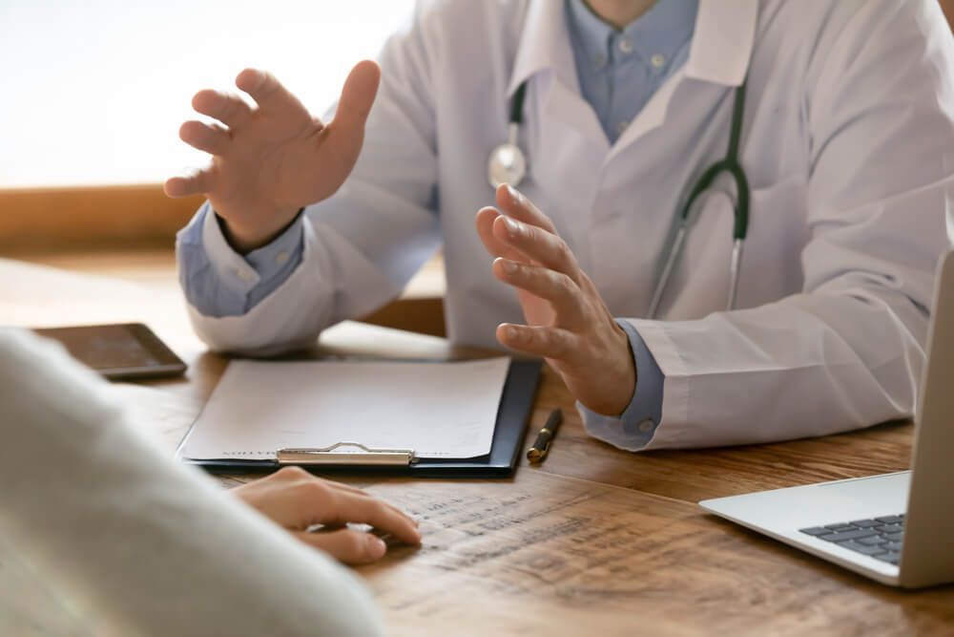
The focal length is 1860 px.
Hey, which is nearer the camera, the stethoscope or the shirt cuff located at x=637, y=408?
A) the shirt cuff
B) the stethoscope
A
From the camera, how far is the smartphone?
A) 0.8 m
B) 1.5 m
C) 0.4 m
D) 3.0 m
B
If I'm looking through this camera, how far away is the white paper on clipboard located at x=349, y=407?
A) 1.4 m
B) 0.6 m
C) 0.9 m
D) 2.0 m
A
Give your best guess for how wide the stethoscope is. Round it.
0.2 m.
